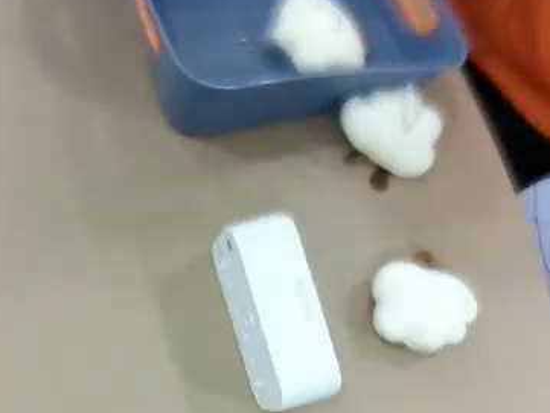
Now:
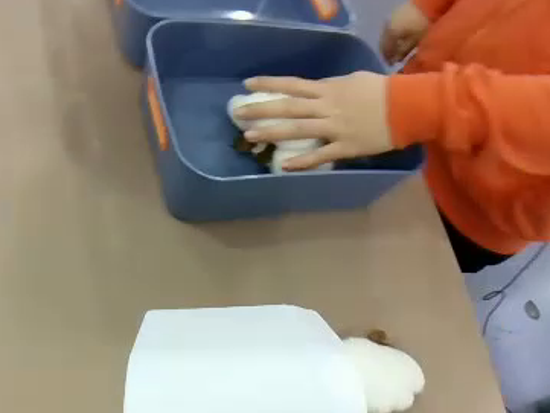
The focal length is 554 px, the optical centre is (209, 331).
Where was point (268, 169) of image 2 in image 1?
[283, 65]
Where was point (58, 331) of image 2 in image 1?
[53, 280]
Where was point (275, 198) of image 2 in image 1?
[291, 105]
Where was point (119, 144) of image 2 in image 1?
[106, 53]
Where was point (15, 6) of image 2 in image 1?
out of view
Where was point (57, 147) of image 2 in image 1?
[33, 66]
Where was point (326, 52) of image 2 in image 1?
out of view
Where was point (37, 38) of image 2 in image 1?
out of view
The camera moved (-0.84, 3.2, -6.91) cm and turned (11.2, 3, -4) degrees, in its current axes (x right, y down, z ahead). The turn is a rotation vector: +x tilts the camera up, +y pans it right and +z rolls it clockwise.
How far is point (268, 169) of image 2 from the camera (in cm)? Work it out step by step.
Same point in image 1: (283, 65)
Lens distortion: too large to triangulate
Estimated depth ≈ 57.9 cm
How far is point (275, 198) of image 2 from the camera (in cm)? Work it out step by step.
Same point in image 1: (291, 105)
Lens distortion: too large to triangulate
Estimated depth ≈ 52.6 cm
